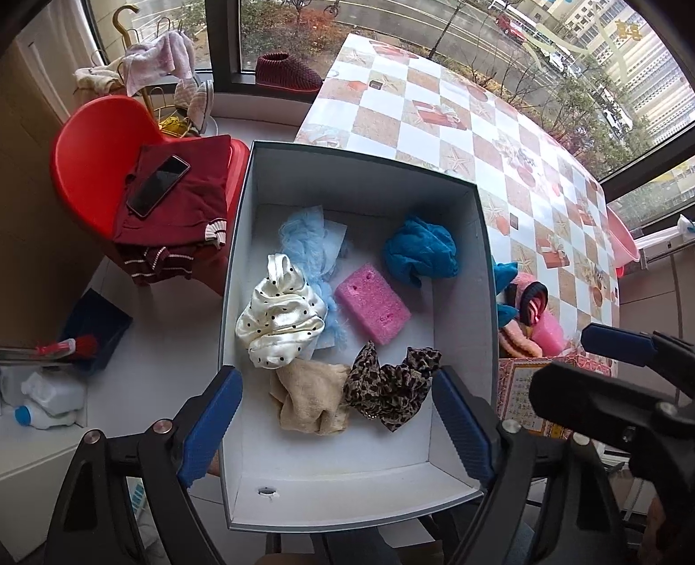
Of the two, pixel (188, 368) and the white box near (450, 470), which is closest to the camera? Answer in a sentence. I'd say the white box near (450, 470).
What's the camera depth reading for pixel (445, 75)? Tell me briefly. About 41.9 centimeters.
Say the depth of pixel (126, 441). Tell me briefly. Close to 5.6 centimeters.
For this image, determine the depth of pixel (165, 352). Answer in a sentence. Its depth is about 67.8 centimeters.
How far into the scene is pixel (506, 375), counting from the camera? Answer in a sentence. It's roughly 23.5 centimeters from the lens.
how far pixel (445, 75) from the white box near (450, 470)
Tell me briefly. About 64.8 centimeters apart.
